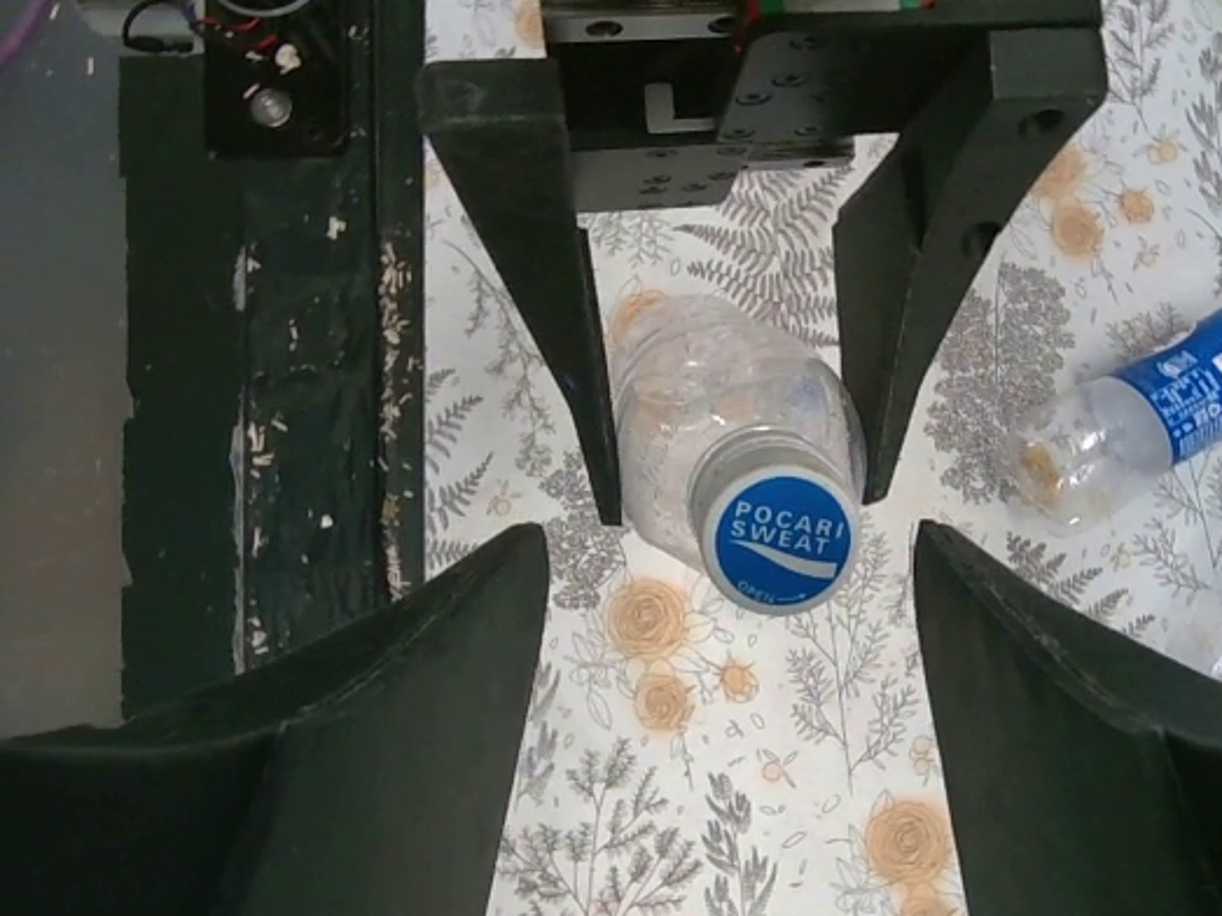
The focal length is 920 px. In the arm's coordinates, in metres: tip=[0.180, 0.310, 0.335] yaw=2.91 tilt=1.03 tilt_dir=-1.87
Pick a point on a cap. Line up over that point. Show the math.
Cap: at (772, 508)
Going straight down, the gripper lands at: (722, 544)
Error right in the picture ≈ 0.009 m
Error up in the picture ≈ 0.006 m
Picture right, in the arm's axes = (cos(yaw), sin(yaw)) = (cos(2.91), sin(2.91)) = (-0.973, 0.230)
Picture up, in the arm's axes = (-sin(yaw), cos(yaw)) = (-0.230, -0.973)
Move = error right * picture right + error up * picture up = 0.009 * (-0.973, 0.230) + 0.006 * (-0.230, -0.973) = (-0.010, -0.004) m
Goal = tip + move = (0.180, 0.310) + (-0.010, -0.004) = (0.170, 0.306) m
Distance to move = sqrt((-0.010)^2 + (-0.004)^2) = 0.011 m
Lined up before moving (within 0.02 m)? 0.011 < 0.02, so yes
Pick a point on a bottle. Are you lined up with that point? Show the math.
Bottle: at (1099, 447)
Going straight down, the gripper lands at: (722, 544)
Error right in the picture ≈ 0.206 m
Error up in the picture ≈ 0.053 m
Picture right, in the arm's axes = (cos(yaw), sin(yaw)) = (cos(2.91), sin(2.91)) = (-0.973, 0.230)
Picture up, in the arm's axes = (-sin(yaw), cos(yaw)) = (-0.230, -0.973)
Move = error right * picture right + error up * picture up = 0.206 * (-0.973, 0.230) + 0.053 * (-0.230, -0.973) = (-0.213, -0.004) m
Goal = tip + move = (0.180, 0.310) + (-0.213, -0.004) = (-0.033, 0.306) m
Distance to move = sqrt((-0.213)^2 + (-0.004)^2) = 0.213 m
Lined up (within 0.02 m)? 0.213 >= 0.02, so no
